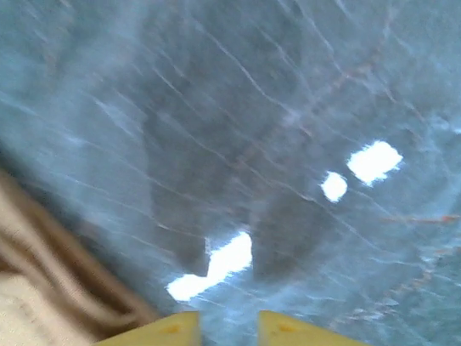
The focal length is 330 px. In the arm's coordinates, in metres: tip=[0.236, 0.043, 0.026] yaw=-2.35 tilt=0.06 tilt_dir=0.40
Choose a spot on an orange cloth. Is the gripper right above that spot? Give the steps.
Orange cloth: pixel (35, 299)
Spot straight below the gripper: (232, 292)
Offset right in the image ≈ -0.059 m
Offset up in the image ≈ 0.002 m
Image right, in the arm's axes = (cos(yaw), sin(yaw)) = (cos(-2.35), sin(-2.35)) = (-0.703, -0.711)
Image up, in the arm's axes = (-sin(yaw), cos(yaw)) = (0.711, -0.703)
Move = offset right × image right + offset up × image up = -0.059 × (-0.703, -0.711) + 0.002 × (0.711, -0.703) = (0.043, 0.041) m
New position = tip + move = (0.236, 0.043) + (0.043, 0.041) = (0.279, 0.084) m
Length of the move = √(0.043² + 0.041²) = 0.059 m
Lined up (within 0.02 m)? 0.059 ≥ 0.02, so no
